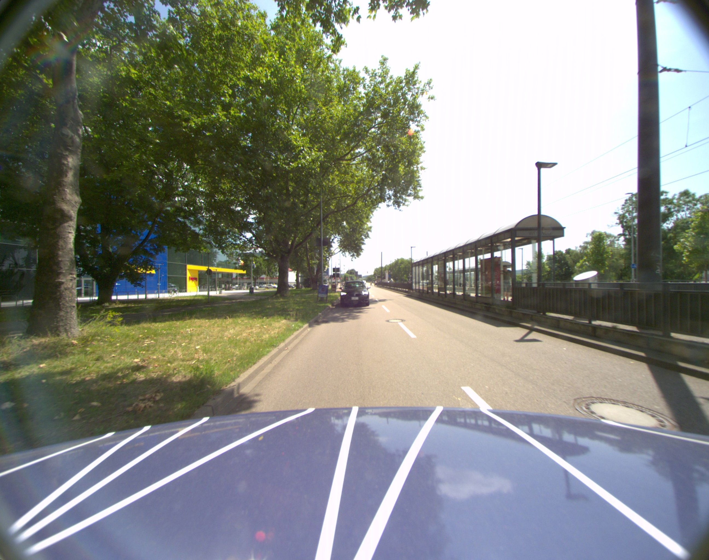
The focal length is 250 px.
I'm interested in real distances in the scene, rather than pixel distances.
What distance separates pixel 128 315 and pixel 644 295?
2170 centimetres

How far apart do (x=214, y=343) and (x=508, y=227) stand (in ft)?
35.2

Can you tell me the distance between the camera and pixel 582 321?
596 cm

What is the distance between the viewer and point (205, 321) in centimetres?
956

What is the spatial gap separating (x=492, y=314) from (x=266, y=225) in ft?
55.6

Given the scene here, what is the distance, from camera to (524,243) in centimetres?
1073

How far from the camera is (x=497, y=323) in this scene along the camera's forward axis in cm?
847

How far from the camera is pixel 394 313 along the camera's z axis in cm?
1217

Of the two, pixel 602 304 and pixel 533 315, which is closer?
pixel 602 304

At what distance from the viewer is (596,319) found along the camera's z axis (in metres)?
5.61

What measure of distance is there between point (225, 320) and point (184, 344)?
3.81 meters

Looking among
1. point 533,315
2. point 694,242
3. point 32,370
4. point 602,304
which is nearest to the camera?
point 32,370

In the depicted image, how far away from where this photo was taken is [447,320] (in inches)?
384

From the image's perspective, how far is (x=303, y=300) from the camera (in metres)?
18.5

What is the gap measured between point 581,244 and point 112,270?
95206mm

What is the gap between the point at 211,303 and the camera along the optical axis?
22927 mm

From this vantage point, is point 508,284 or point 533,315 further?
point 508,284

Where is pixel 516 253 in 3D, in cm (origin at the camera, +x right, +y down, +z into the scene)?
(553, -99, 860)

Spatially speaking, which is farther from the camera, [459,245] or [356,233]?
[356,233]

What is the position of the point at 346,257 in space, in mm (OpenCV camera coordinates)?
(-1607, -4153, 40723)

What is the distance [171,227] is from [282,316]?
75.1 feet

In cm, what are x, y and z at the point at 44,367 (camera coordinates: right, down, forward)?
(-546, 148, 437)

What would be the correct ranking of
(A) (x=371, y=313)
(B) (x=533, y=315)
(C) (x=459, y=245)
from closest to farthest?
(B) (x=533, y=315) → (A) (x=371, y=313) → (C) (x=459, y=245)
